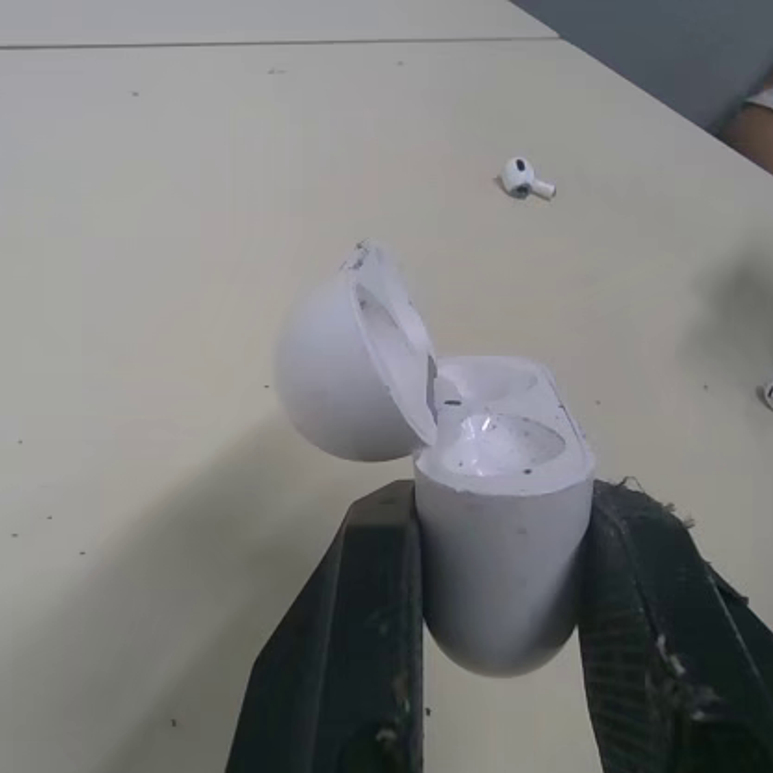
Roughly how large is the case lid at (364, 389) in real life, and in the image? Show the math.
True size ≈ 2.1 cm
Opposite edges: (317, 288), (395, 456)
Size in the image = √((395 − 317)² + (456 − 288)²) = 185 px
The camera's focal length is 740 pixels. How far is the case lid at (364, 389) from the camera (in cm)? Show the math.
Distance = focal length × true size ÷ size in the image = 740 × 2.1 ÷ 185 = 8.4 cm
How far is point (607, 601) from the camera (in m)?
0.075
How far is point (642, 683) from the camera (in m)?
0.067
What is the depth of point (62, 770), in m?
0.114
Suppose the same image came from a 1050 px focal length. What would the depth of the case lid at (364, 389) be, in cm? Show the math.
Distance = focal length × true size ÷ size in the image = 1050 × 2.1 ÷ 185 = 11.9 cm
